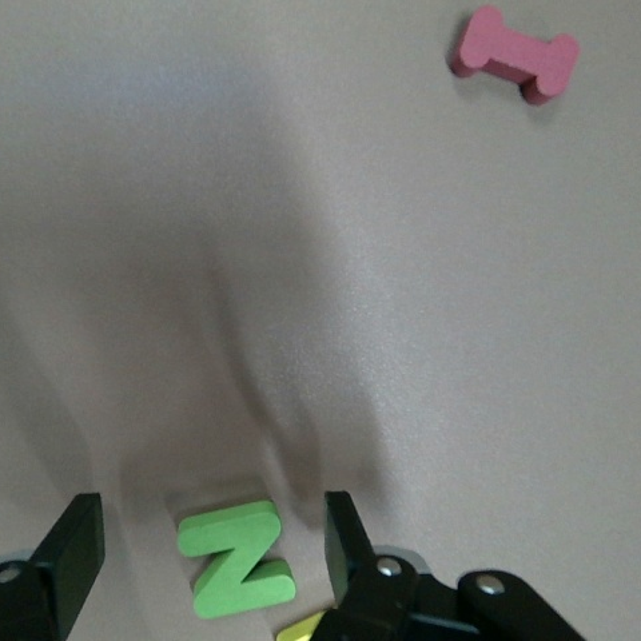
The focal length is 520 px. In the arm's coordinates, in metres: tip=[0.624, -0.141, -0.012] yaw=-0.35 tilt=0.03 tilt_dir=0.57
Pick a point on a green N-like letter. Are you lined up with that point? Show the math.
Green N-like letter: pixel (237, 584)
Going straight down, the gripper lands at: (213, 510)
Gap right in the picture ≈ 0.007 m
Gap up in the picture ≈ -0.017 m
Picture right, in the arm's axes = (cos(yaw), sin(yaw)) = (cos(-0.35), sin(-0.35)) = (0.939, -0.343)
Picture up, in the arm's axes = (-sin(yaw), cos(yaw)) = (0.343, 0.939)
Move = gap right * picture right + gap up * picture up = 0.007 * (0.939, -0.343) + (-0.017) * (0.343, 0.939) = (0.001, -0.018) m
Target = tip + move = (0.624, -0.141) + (0.001, -0.018) = (0.625, -0.159) m
Distance to move = sqrt(0.001^2 + (-0.018)^2) = 0.018 m
Lined up (within 0.02 m)? 0.018 < 0.02, so yes
